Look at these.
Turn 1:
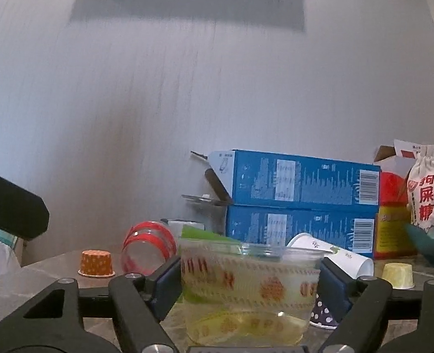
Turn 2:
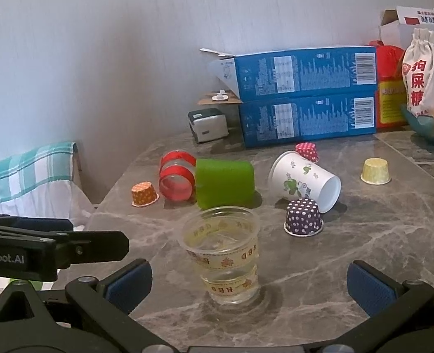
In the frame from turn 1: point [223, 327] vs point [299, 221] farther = Point [299, 221]
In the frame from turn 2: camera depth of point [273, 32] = 79.9 cm
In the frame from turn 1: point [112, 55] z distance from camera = 84.3 cm
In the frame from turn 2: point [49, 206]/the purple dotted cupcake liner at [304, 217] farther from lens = Point [49, 206]
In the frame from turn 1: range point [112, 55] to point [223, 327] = 90.0 cm
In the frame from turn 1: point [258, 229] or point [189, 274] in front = Point [189, 274]
